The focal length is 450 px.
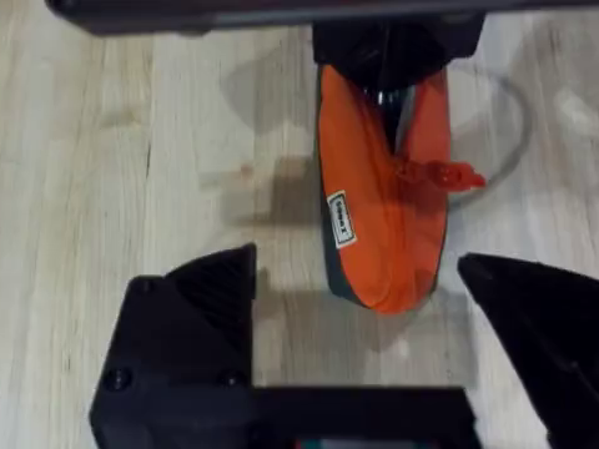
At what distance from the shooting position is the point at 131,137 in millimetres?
383

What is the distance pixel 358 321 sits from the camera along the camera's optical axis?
0.342 m

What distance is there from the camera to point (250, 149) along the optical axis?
1.238ft

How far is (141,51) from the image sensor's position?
403 mm

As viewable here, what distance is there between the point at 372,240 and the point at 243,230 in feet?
0.379

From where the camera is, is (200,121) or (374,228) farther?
(200,121)

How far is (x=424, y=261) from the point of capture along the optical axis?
0.932 feet

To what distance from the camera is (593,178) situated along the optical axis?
0.365 meters

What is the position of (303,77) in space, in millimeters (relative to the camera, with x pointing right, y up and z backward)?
(3, 125, -392)

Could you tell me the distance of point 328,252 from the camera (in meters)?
0.349

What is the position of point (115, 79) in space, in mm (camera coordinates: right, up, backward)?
(-166, 131, -397)

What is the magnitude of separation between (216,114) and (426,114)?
7.01 inches

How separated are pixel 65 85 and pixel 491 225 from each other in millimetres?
380

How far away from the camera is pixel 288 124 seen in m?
0.382

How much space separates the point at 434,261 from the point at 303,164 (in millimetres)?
133

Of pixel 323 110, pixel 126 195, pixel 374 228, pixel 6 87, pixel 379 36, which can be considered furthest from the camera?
pixel 6 87

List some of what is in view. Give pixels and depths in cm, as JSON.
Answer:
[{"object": "bag", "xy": [379, 225], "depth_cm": 27.7}]

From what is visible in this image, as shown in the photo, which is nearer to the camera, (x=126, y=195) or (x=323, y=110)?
(x=323, y=110)
